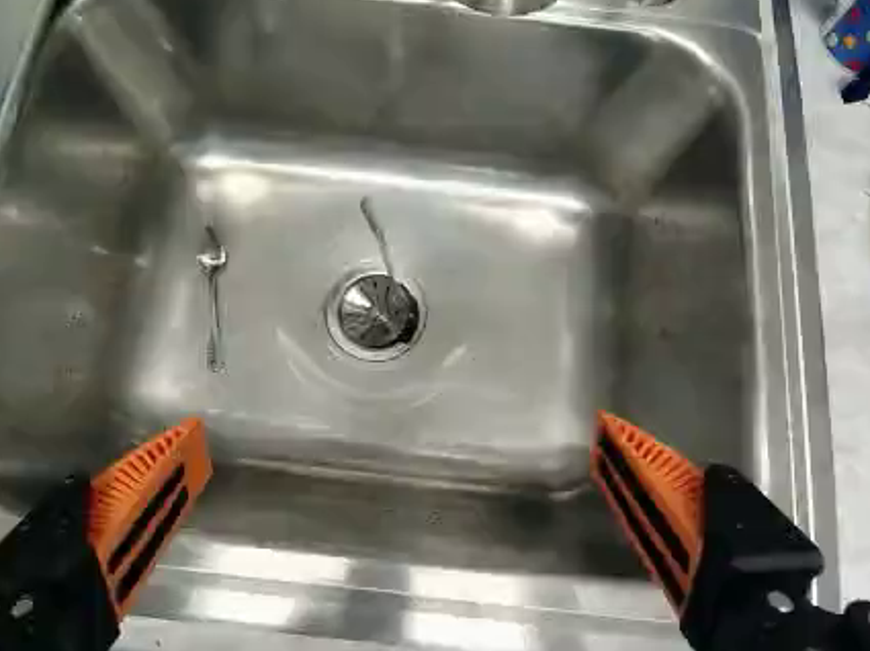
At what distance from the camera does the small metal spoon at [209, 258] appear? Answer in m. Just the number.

0.539

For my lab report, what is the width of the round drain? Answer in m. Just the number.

0.108

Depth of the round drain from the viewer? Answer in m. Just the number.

0.547

